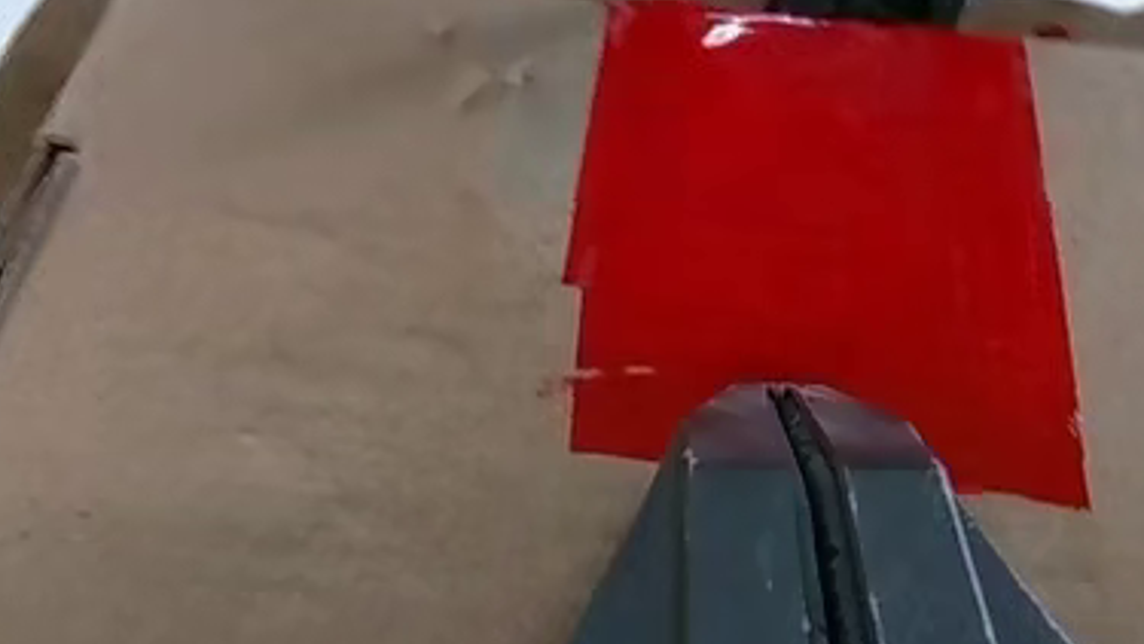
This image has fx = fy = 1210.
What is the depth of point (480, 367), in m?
0.108
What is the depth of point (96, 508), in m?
0.098
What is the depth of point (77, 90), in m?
0.128
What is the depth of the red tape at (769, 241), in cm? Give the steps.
Actual span: about 4.9 cm
Edges: (571, 220), (1059, 274)
Apparent span = sqrt((1059 - 571)^2 + (274 - 220)^2) = 491 px
Depth = focal length * actual span / apparent span = 1210 * 4.9 / 491 = 12.1 cm
